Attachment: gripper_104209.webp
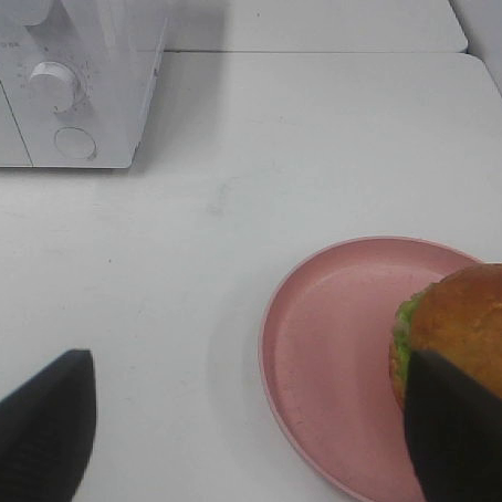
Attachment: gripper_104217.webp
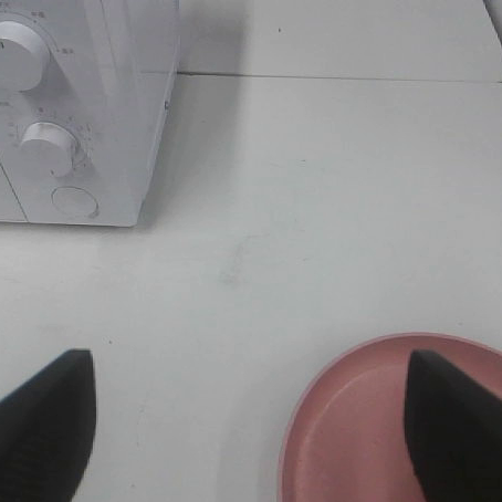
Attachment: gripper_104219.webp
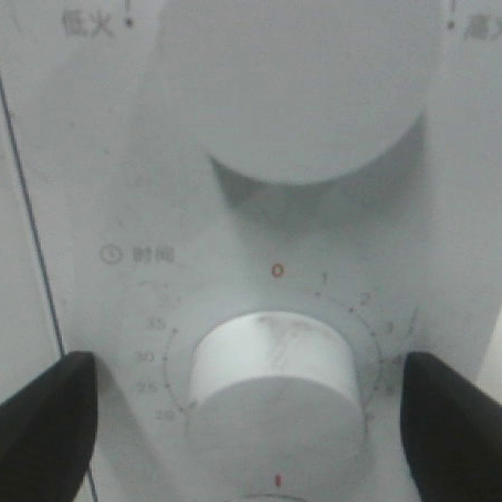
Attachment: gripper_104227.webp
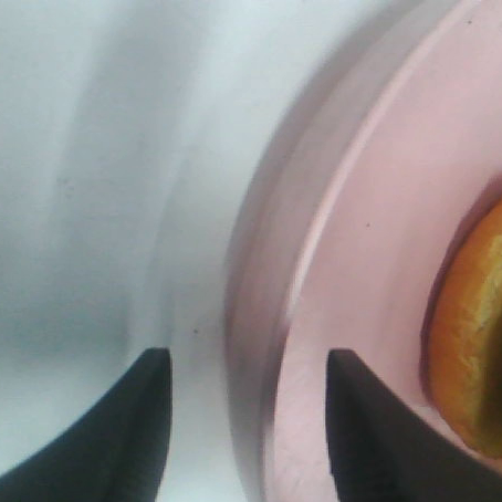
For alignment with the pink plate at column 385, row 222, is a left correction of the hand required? No.
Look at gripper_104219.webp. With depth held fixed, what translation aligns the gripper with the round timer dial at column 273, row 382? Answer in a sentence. The offset is 0.1 inches right and 0.4 inches up.
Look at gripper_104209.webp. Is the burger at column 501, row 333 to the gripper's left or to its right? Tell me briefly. Going by the photo, right.
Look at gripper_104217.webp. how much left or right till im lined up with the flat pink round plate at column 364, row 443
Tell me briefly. Maybe 3.0 inches right.
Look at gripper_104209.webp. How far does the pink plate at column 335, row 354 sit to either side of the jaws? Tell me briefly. Approximately 2.6 inches right.
